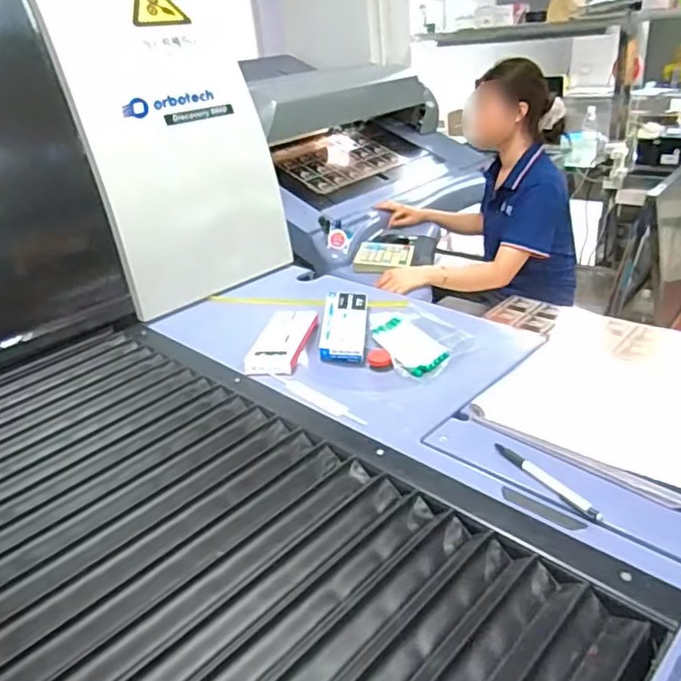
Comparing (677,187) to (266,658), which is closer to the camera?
(266,658)

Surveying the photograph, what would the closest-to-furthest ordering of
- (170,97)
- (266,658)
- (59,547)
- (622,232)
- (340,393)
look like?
(266,658)
(59,547)
(340,393)
(170,97)
(622,232)

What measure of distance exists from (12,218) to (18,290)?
18.4 centimetres

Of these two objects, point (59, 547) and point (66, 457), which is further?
point (66, 457)

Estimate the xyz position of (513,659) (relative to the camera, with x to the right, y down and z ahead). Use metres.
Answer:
(0.134, 0.247, 0.470)

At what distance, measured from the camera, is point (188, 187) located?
44.77 inches

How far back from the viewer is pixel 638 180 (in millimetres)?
2493

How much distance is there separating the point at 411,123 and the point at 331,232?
995 mm

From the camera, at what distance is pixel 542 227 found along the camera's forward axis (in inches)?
63.44

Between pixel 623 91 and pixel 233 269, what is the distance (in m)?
2.01

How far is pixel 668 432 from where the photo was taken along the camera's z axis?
72.7cm

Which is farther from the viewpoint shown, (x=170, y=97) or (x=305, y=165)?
(x=305, y=165)

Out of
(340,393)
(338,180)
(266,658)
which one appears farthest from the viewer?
(338,180)

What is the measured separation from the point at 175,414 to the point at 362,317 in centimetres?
34.7

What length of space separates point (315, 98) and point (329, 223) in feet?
2.03

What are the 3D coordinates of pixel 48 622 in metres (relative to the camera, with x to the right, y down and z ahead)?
(-0.259, 0.250, 0.540)

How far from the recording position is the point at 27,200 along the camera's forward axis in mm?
1409

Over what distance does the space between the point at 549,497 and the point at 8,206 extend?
4.445 feet

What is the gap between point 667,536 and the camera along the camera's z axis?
545mm

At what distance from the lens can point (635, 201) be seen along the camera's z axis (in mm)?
2467

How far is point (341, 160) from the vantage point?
2278 mm

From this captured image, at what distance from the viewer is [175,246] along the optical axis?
3.781 feet

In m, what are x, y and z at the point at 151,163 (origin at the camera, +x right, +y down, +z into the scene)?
(-0.340, -0.318, 1.075)
